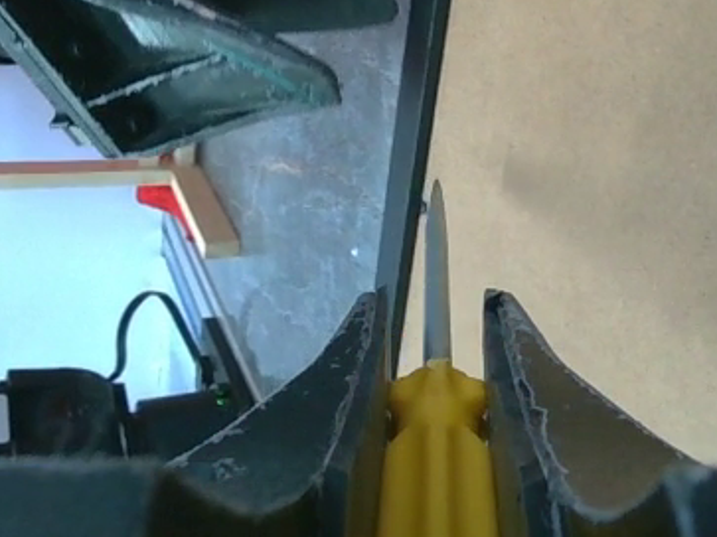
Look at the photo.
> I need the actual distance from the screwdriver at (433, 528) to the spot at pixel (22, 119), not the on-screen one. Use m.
0.739 m
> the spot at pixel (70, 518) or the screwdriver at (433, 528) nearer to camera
the spot at pixel (70, 518)
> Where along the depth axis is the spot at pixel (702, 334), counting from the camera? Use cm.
16.1 cm
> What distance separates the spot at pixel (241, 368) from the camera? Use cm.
59.9 cm
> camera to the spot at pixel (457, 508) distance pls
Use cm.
10.2 cm
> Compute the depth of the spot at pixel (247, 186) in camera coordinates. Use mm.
549 mm
